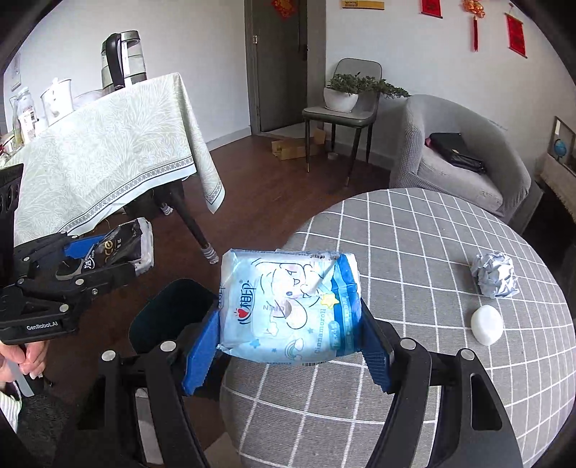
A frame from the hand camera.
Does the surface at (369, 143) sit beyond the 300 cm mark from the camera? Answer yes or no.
no
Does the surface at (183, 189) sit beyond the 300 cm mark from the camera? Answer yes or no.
no
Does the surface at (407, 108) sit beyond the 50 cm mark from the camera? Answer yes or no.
yes
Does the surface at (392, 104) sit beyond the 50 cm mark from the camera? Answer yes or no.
yes
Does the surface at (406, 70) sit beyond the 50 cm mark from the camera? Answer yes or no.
yes
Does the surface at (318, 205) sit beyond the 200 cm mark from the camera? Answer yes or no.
no
